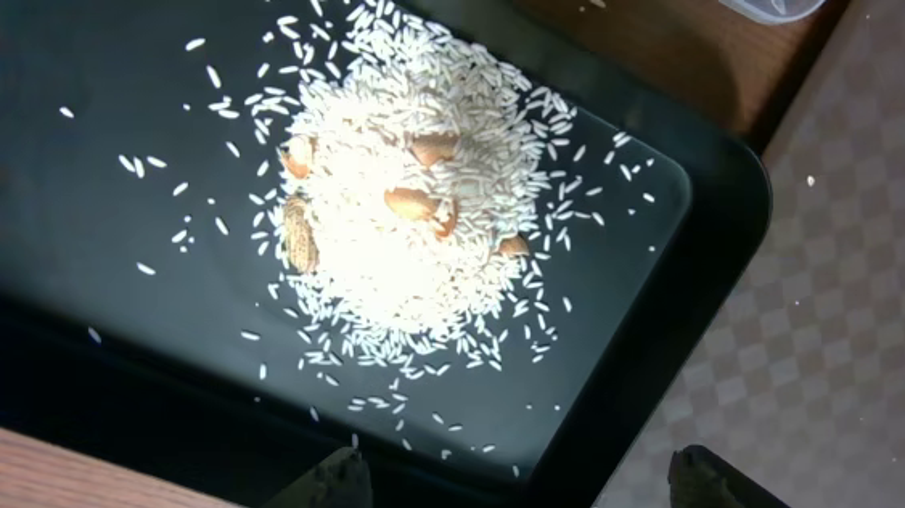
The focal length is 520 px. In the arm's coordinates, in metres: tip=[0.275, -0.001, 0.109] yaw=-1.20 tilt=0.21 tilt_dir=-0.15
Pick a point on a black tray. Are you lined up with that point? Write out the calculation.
Black tray: pixel (118, 402)
Going straight down, the gripper lands at: (483, 298)
Gap right in the picture ≈ -0.134 m
Gap up in the picture ≈ -0.034 m
Picture right, in the arm's axes = (cos(yaw), sin(yaw)) = (cos(-1.20), sin(-1.20)) = (0.362, -0.932)
Picture up, in the arm's axes = (-sin(yaw), cos(yaw)) = (0.932, 0.362)
Move = gap right * picture right + gap up * picture up = -0.134 * (0.362, -0.932) + (-0.034) * (0.932, 0.362) = (-0.080, 0.113) m
Target = tip + move = (0.275, -0.001) + (-0.080, 0.113) = (0.195, 0.112) m
Length of the move = sqrt((-0.080)^2 + 0.113^2) = 0.138 m
Lined up (within 0.02 m)? 0.138 >= 0.02, so no
